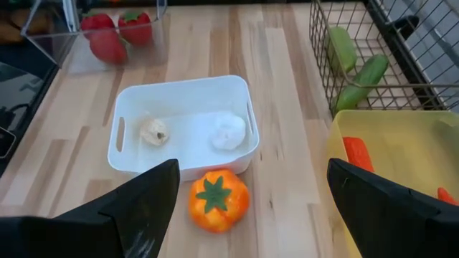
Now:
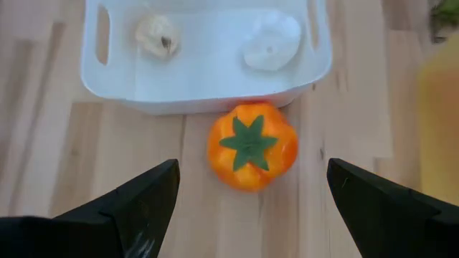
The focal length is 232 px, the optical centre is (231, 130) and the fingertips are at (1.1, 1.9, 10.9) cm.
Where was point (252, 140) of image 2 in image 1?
[216, 192]
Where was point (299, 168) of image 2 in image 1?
[255, 216]
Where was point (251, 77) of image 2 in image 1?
[217, 154]
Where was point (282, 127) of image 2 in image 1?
[235, 182]
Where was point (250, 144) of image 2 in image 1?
[215, 195]
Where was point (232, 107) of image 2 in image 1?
[204, 174]
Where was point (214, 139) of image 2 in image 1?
[192, 194]
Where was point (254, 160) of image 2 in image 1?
[218, 205]
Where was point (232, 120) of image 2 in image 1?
[203, 181]
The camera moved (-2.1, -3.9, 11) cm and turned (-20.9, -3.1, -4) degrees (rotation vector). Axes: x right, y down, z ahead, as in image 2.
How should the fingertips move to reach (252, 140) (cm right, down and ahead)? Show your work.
In image 1: (216, 192)
Lens distortion: small
Without the rotation = (216, 192) rotated by (20.9, 3.1, 4) degrees = (228, 105)
Parallax in y = 105 − 140 = -35 px
Pixels from centre = 105 − 130 = -25 px
Depth = (focal length × move down − pixels from centre × move ahead) / parallax = (232 × (-3.9) − (-25) × 11) / (-35) = (-904.8 − (-275)) / (-35) = -629.8 / (-35) = 18.0 cm
Right of the camera = (x − centre x) × depth / focal length = (252 − 231) × 18.0 / 232 = 1.6 cm
Down from the camera = (y − centre y) × depth / focal length = (140 − 130) × 18.0 / 232 = 0.8 cm
Offset = (right, down, depth) − fingertips = (1.6, 0.8, 18.0) − (1.1, 1.9, 10.9) = (0.5, -1.1, 7.1) cm
Between the fingers? no
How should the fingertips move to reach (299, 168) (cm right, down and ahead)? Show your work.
In image 1: (255, 216)
Lens distortion: small
Without the rotation = (255, 216) rotated by (20.9, 3.1, 4) degrees = (263, 130)
Parallax in y = 130 − 168 = -38 px
Pixels from centre = 130 − 130 = 0 px
Depth = (focal length × move down − pixels from centre × move ahead) / parallax = (232 × (-3.9) − 0 × 11) / (-38) = (-904.8 − 0) / (-38) = -904.8 / (-38) = 23.8 cm
Right of the camera = (x − centre x) × depth / focal length = (299 − 231) × 23.8 / 232 = 7.0 cm
Down from the camera = (y − centre y) × depth / focal length = (168 − 130) × 23.8 / 232 = 3.9 cm
Offset = (right, down, depth) − fingertips = (7.0, 3.9, 23.8) − (1.1, 1.9, 10.9) = (5.9, 2.0, 12.9) cm
Between the fingers? no
